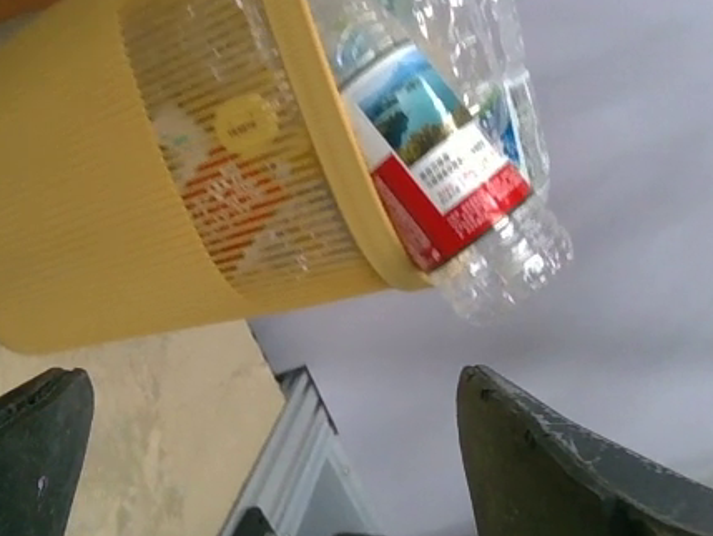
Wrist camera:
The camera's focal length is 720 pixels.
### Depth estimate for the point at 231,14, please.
329 mm

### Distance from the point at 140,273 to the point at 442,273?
185 mm

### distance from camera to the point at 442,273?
332 mm

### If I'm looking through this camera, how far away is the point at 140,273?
413 mm

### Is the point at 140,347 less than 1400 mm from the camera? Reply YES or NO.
YES

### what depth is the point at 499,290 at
337 mm

